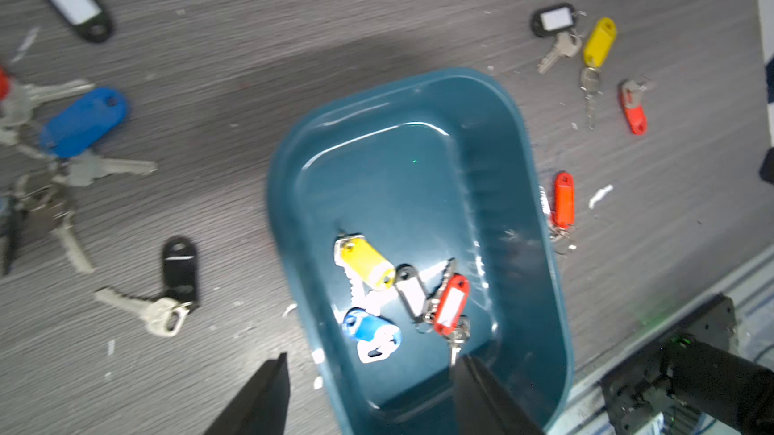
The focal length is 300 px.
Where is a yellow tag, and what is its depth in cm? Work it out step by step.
Pixel: (604, 35)
Edge pixels: (588, 66), (611, 19)
Apparent span = sqrt((611 - 588)^2 + (66 - 19)^2) = 52 px
Physical span ≈ 5.0 cm
Distance from the camera = focal length * physical span / apparent span = 300 * 5.0 / 52 = 28.8 cm
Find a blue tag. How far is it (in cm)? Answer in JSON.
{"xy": [95, 114], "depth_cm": 17.6}
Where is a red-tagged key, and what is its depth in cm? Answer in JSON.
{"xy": [455, 297], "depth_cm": 25.0}
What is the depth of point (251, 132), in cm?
20.5
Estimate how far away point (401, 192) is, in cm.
23.5
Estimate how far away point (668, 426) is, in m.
0.351
